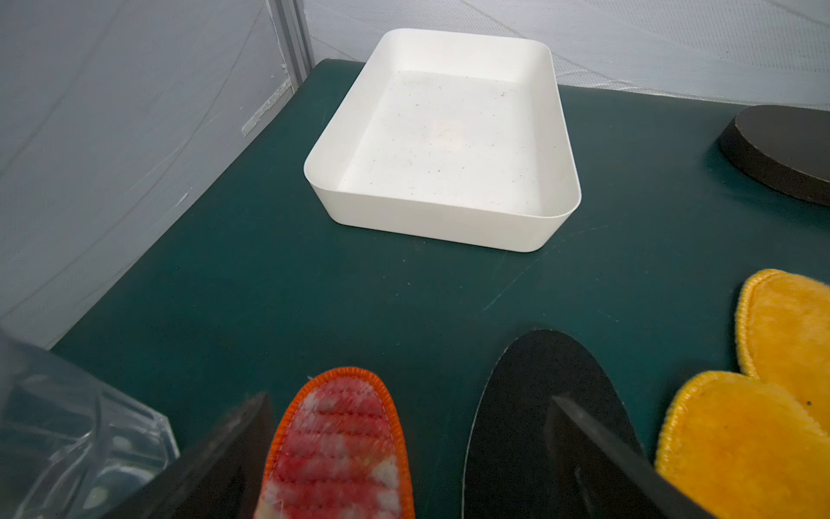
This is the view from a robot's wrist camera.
### Would a right-to-left scan of this photo reach the black insole at (x=546, y=366) before the red speckled insole at (x=335, y=467)? Answer in JSON.
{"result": "yes"}

### Pushing the black insole at (x=546, y=366) in a straight line until it touches the red speckled insole at (x=335, y=467): which way does the black insole at (x=546, y=366) travel in the camera's view, right or left? Answer in JSON.
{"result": "left"}

